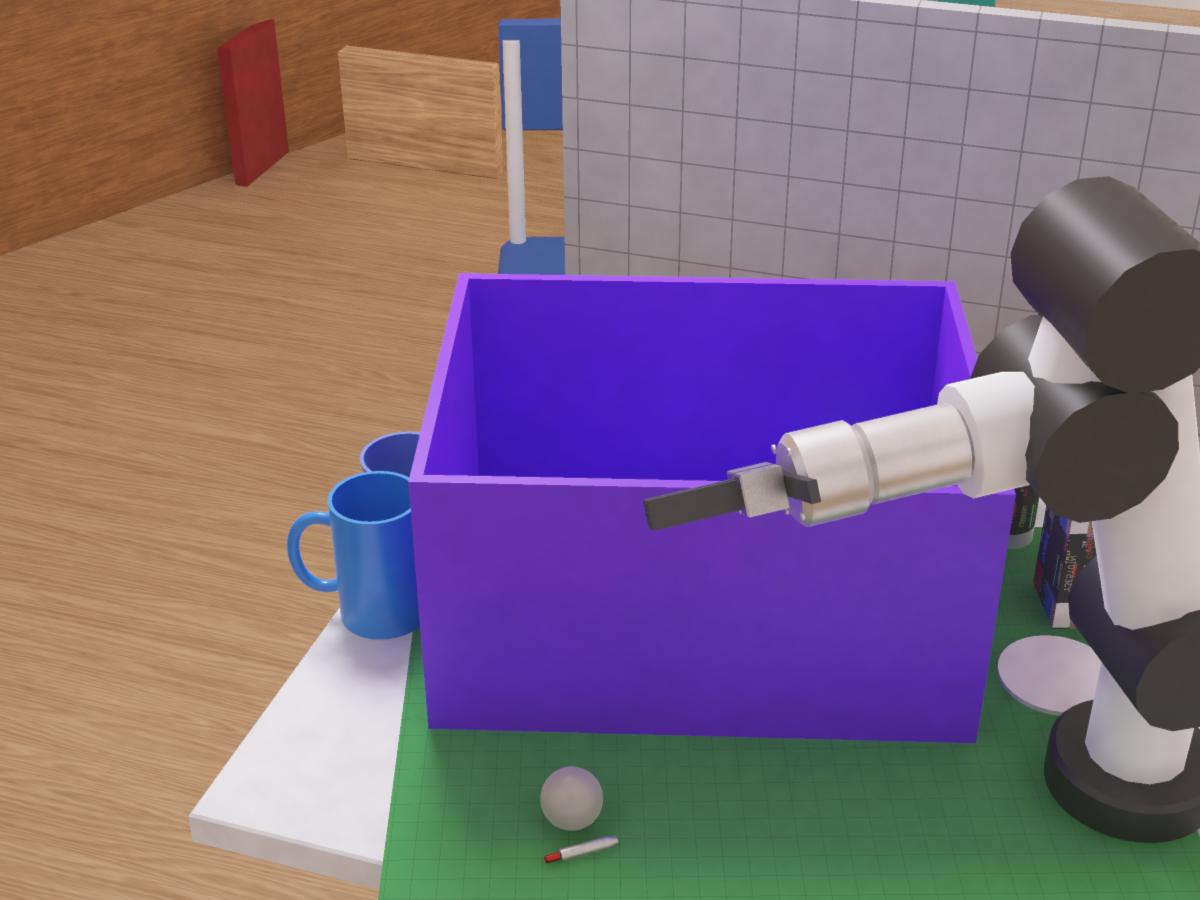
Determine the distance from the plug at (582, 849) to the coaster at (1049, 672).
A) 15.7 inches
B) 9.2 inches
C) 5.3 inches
A
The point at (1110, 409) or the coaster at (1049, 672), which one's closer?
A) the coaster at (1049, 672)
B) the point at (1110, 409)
B
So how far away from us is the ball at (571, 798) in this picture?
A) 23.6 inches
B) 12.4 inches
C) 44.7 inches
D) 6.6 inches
C
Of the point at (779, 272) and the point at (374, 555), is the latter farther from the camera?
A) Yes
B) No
B
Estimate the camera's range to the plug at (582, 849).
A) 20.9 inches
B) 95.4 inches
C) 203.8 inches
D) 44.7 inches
D
